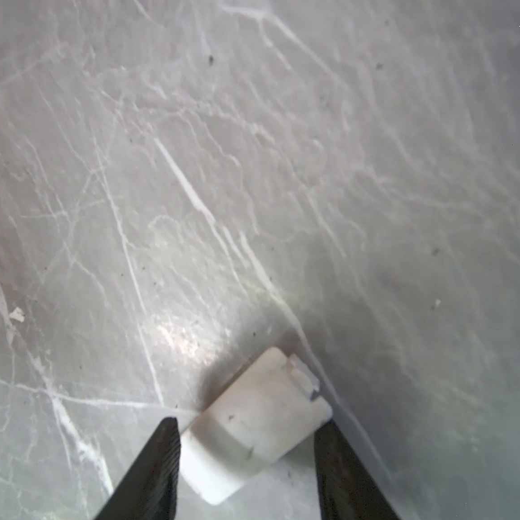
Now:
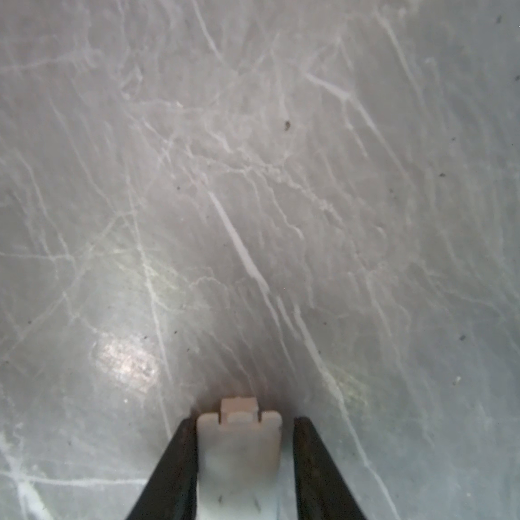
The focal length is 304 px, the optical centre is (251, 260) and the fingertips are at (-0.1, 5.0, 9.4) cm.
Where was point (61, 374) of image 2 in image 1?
[69, 309]
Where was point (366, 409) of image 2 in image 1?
[329, 339]
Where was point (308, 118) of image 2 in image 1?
[228, 47]
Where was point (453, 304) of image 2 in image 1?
[416, 212]
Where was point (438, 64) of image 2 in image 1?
out of view
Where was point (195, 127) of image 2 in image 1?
[137, 84]
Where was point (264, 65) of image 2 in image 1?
[184, 11]
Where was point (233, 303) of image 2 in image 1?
[186, 237]
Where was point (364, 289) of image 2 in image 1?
[307, 208]
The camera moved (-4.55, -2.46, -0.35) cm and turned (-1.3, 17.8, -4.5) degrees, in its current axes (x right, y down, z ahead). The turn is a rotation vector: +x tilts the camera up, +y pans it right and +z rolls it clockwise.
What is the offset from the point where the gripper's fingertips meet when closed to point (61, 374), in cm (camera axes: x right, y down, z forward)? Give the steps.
Match in image 1: (69, 309)
Lens distortion: small
Corrected for the turn = (69, 309) rotated by (1.3, -17.8, 4.5) degrees = (-99, 292)
Parallax in x = -99 - 61 = -160 px
Pixels from centre = -99 - 251 = -350 px
Depth = (focal length * move right - pixels from centre * move ahead) / parallax = (304 * (-4.55) - (-350) * (-0.35)) / (-160) = (-1383.2 - 122.5) / (-160) = -1505.7 / (-160) = 9.4 cm
Right of the camera: about -5.9 cm
Down from the camera: about 3.3 cm
From the fingertips = (right, down, depth) - fingertips = (-5.9, 3.3, 9.4) - (-0.1, 5.0, 9.4) = (-5.8, -1.7, 0.0) cm
Between the fingers? no
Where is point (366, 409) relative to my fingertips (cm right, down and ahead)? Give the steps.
Match in image 1: (329, 339)
Lens distortion: small
Corrected for the turn = (329, 339) rotated by (1.3, -17.8, 4.5) degrees = (227, 332)
Parallax in x = 227 - 366 = -139 px
Pixels from centre = 227 - 251 = -24 px
Depth = (focal length * move right - pixels from centre * move ahead) / parallax = (304 * (-4.55) - (-24) * (-0.35)) / (-139) = (-1383.2 - 8.4) / (-139) = -1391.6 / (-139) = 10.0 cm
Right of the camera: about 3.8 cm
Down from the camera: about 4.6 cm
From the fingertips = (right, down, depth) - fingertips = (3.8, 4.6, 10.0) - (-0.1, 5.0, 9.4) = (3.9, -0.4, 0.6) cm
Between the fingers? maybe
